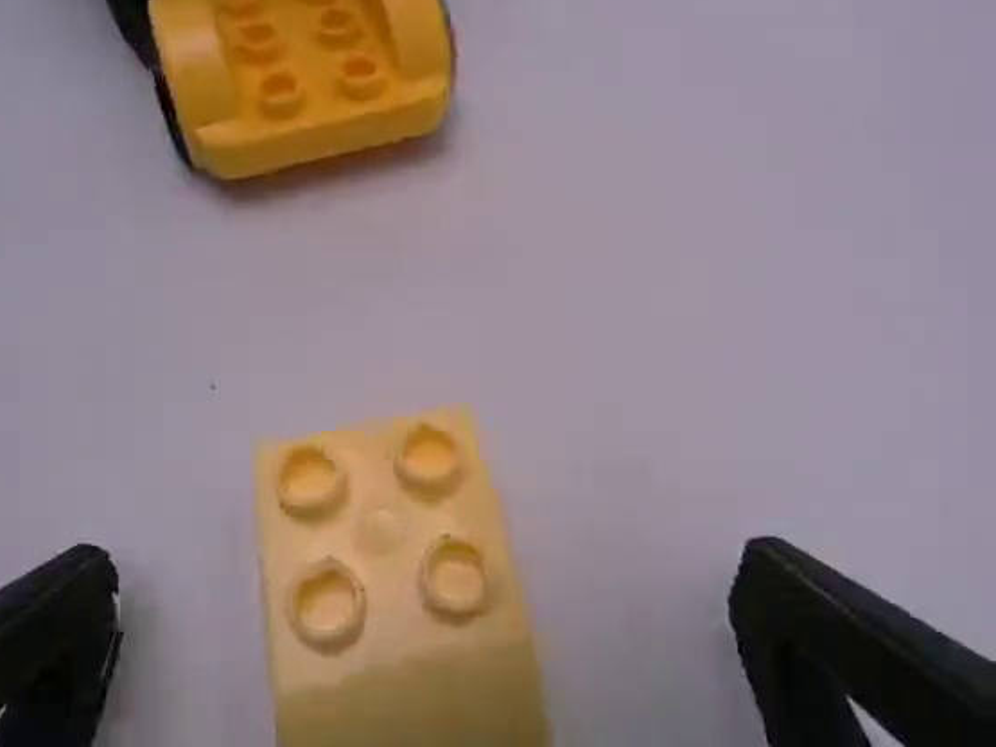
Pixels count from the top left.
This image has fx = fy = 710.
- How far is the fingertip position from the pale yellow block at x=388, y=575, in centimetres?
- It measures 0.7 cm.
